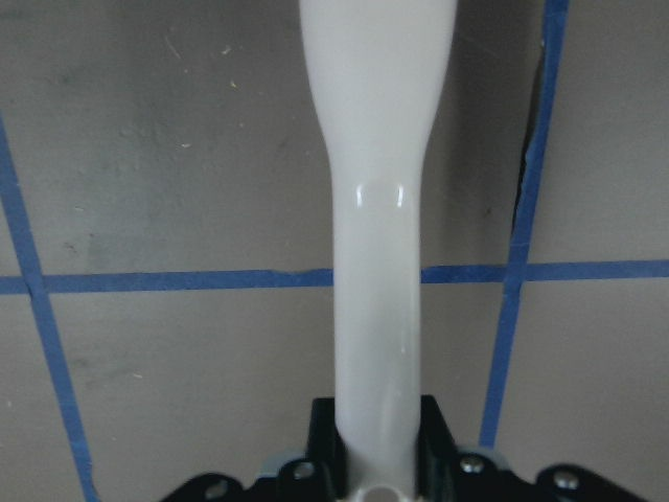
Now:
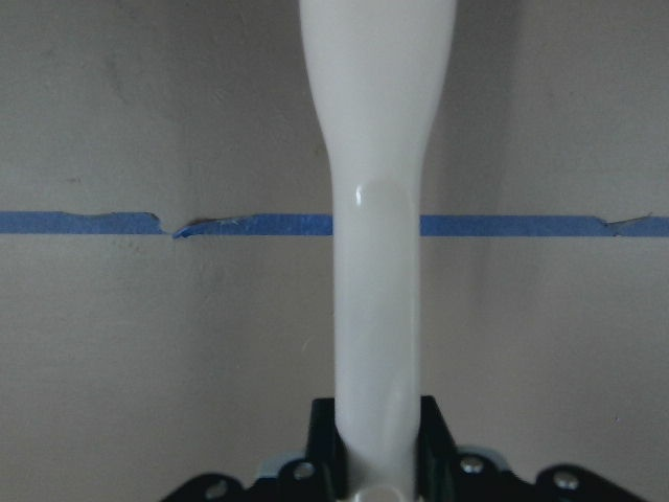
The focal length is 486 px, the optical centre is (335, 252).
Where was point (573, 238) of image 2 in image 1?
out of view
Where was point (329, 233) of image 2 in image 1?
[489, 280]
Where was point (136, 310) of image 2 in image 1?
[318, 350]
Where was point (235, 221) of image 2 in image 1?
hidden
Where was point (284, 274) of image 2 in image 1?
[448, 316]
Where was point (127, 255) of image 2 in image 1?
[318, 304]
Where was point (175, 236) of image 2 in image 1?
hidden
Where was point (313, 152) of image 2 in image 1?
[482, 214]
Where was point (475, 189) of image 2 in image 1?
[614, 240]
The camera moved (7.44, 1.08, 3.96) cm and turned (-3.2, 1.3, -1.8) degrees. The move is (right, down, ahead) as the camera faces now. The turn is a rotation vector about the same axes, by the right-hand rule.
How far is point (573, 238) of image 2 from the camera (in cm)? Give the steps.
In image 1: out of view, so can't triangulate
Depth ≈ 21.3 cm
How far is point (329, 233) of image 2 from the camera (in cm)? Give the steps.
In image 1: (489, 280)
Lens distortion: small
With the camera's turn undone = (489, 280) rotated by (3.2, -1.3, 1.8) degrees = (476, 257)
Parallax in x = 476 - 329 = 147 px
Pixels from centre = 476 - 335 = 141 px
Depth = (focal length × move right - pixels from centre × move ahead) / parallax = (486 × 7.44 - 141 × 3.96) / 147 = (3615.84 - 558.36) / 147 = 3057.48 / 147 = 20.8 cm
